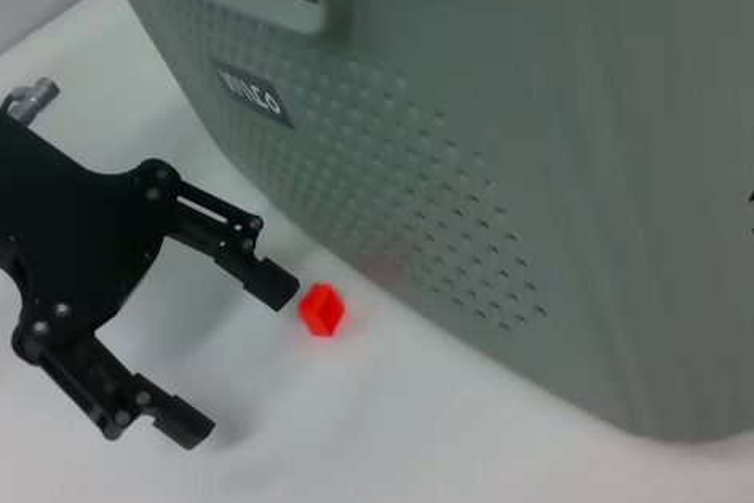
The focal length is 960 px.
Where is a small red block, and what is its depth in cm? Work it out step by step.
Position in the image: (323, 307)
Edges: (305, 293), (338, 326)
Size in pixels = √((338 − 305)² + (326 − 293)²) = 47 px
Actual size ≈ 1.9 cm
Depth = focal length × actual size ÷ size in pixels = 960 × 1.9 ÷ 47 = 38.8 cm
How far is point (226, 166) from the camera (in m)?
0.515
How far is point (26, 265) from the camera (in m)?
0.324
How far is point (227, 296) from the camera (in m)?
0.439
